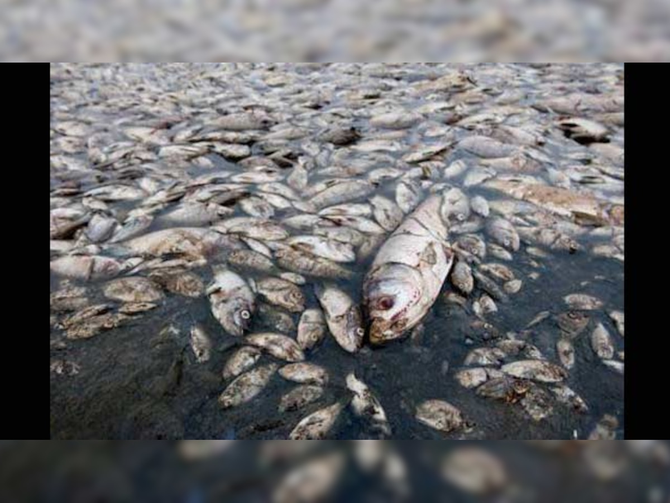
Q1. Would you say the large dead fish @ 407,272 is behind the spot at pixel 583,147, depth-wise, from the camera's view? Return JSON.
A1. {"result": false}

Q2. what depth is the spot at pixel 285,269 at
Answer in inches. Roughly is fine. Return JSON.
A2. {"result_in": 61}

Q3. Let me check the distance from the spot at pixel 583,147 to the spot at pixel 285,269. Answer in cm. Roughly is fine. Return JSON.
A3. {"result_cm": 83}

